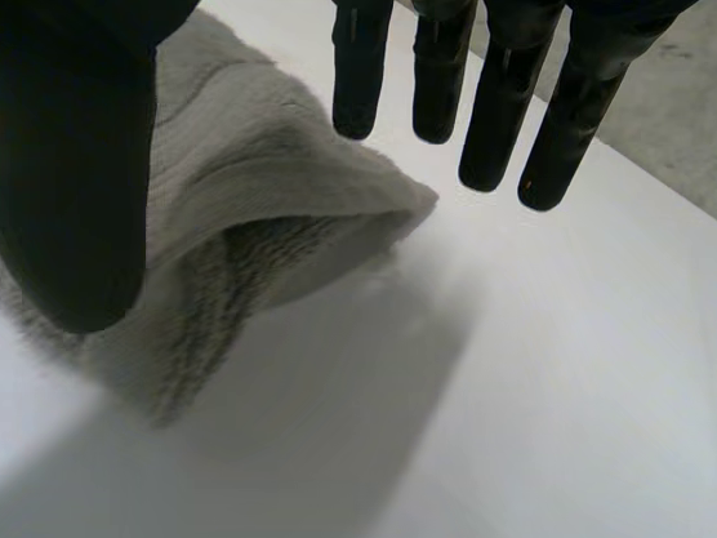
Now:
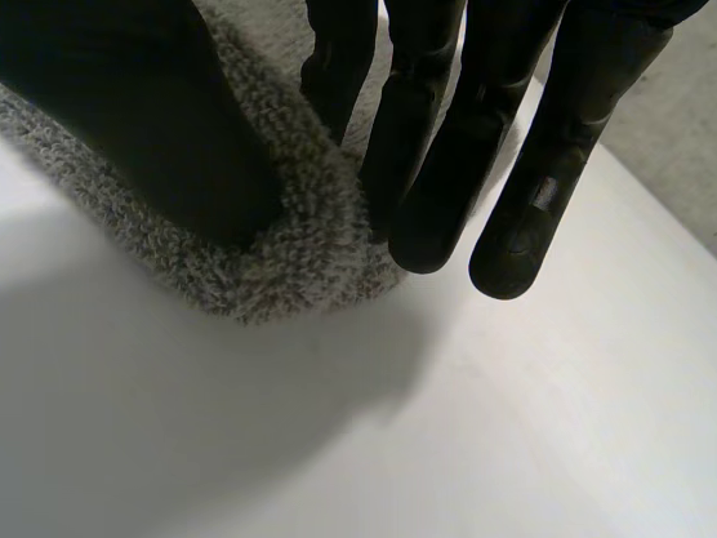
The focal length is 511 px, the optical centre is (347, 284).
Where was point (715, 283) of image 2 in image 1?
[600, 165]
